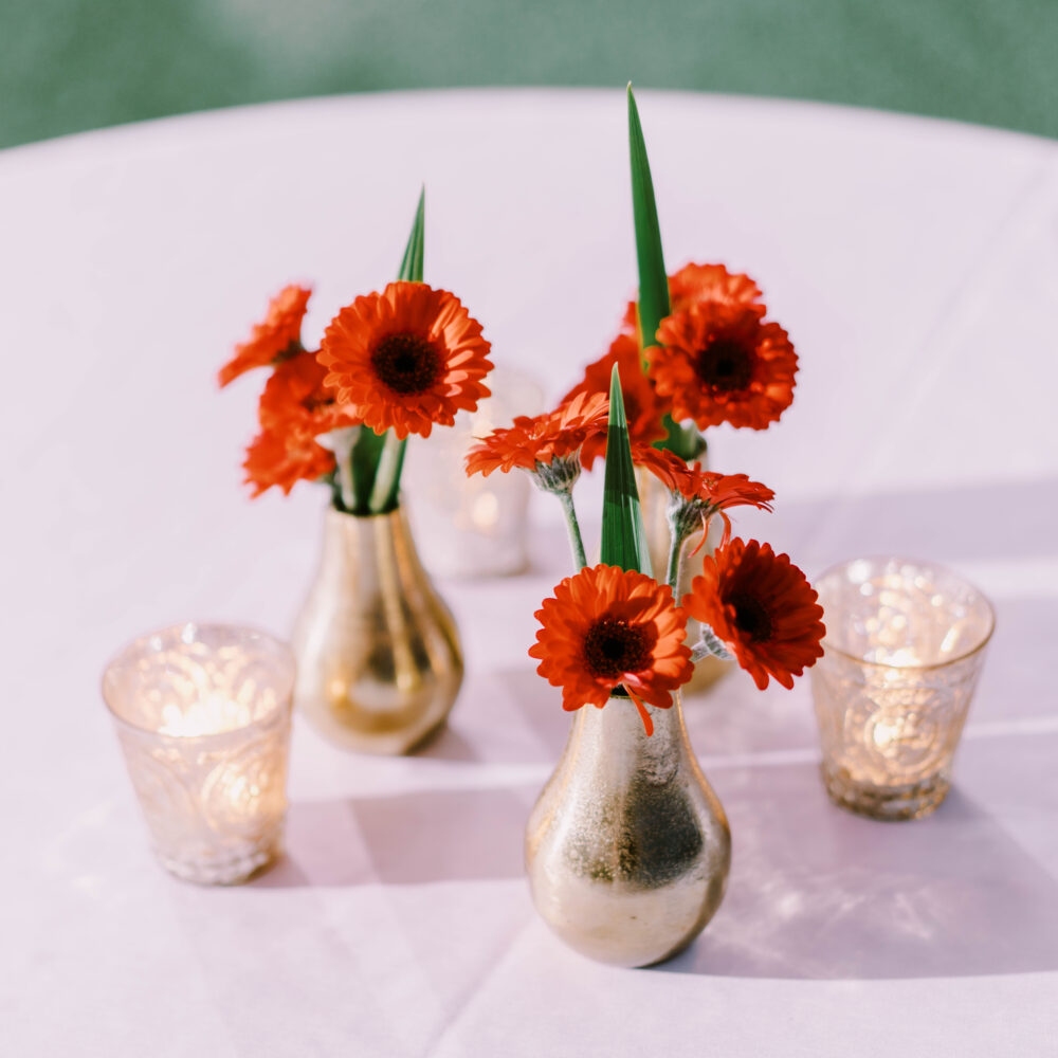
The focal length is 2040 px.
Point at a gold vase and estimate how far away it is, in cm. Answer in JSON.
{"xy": [627, 839], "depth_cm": 74.1}
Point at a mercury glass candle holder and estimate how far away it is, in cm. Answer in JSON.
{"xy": [206, 745], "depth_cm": 78.6}
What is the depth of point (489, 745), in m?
0.890
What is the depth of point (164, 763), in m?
0.789
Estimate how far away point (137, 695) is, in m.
0.839
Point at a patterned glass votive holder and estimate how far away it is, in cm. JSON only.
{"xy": [895, 682], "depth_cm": 81.0}
